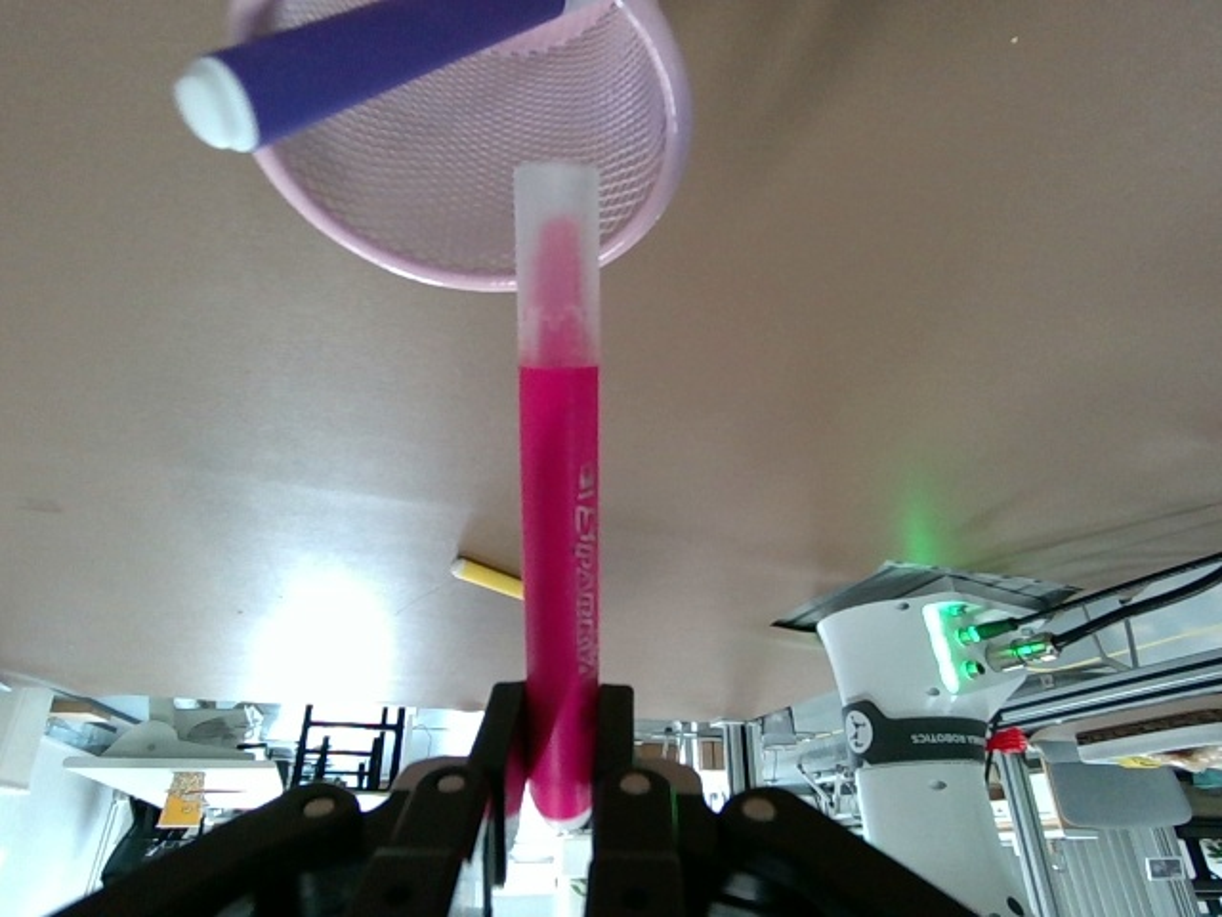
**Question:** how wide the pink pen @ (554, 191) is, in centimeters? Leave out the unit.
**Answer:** 1.4

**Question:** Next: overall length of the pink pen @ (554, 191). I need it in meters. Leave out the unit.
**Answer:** 0.124

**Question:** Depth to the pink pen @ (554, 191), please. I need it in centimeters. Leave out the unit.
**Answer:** 12.2

